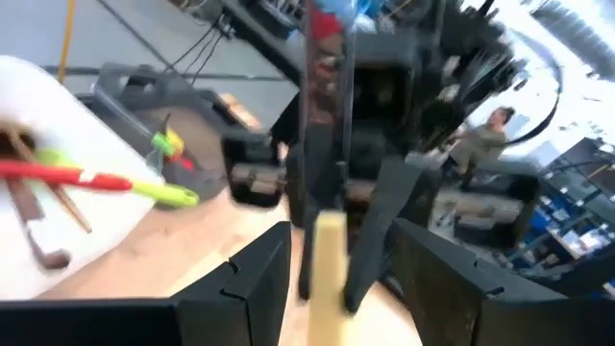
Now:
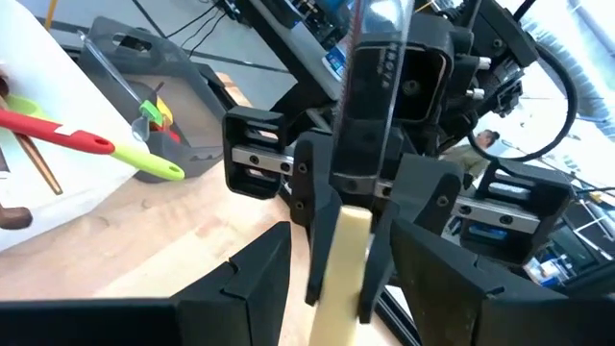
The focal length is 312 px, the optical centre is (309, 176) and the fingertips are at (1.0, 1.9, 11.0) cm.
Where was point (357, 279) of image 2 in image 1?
[339, 279]
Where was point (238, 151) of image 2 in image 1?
[239, 170]
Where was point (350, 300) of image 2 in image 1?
[337, 298]
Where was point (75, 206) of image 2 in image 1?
[105, 241]
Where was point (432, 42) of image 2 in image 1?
[397, 56]
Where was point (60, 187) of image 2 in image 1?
[90, 226]
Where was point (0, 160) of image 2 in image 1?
[38, 207]
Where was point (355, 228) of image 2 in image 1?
[331, 231]
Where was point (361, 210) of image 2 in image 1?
[337, 214]
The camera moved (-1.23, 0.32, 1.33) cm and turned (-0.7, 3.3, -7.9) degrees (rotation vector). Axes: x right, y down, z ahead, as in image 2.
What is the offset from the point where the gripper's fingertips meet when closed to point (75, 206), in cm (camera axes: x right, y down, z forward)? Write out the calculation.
Match in image 1: (105, 241)
Lens distortion: small
Corrected for the turn = (105, 241) rotated by (0.7, -3.3, 7.9) degrees = (72, 209)
Disparity in x = 72 - 75 = -3 px, too small to triangulate
Depth by eye ~ 24.6 cm
Right of the camera ~ -18.7 cm
Down from the camera ~ 2.4 cm
From the fingertips = (right, down, depth) - fingertips = (-18.7, 2.4, 24.6) - (1.0, 1.9, 11.0) = (-19.7, 0.5, 13.6) cm
Between the fingers? no
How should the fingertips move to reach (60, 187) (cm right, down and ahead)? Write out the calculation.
Match in image 1: (90, 226)
Lens distortion: small
Corrected for the turn = (90, 226) rotated by (0.7, -3.3, 7.9) degrees = (58, 191)
Disparity in y = 191 - 187 = 4 px, too small to triangulate
Depth by eye ~ 20.8 cm
Right of the camera ~ -16.9 cm
Down from the camera ~ 0.8 cm
From the fingertips = (right, down, depth) - fingertips = (-16.9, 0.8, 20.8) - (1.0, 1.9, 11.0) = (-17.9, -1.1, 9.8) cm
Between the fingers? no
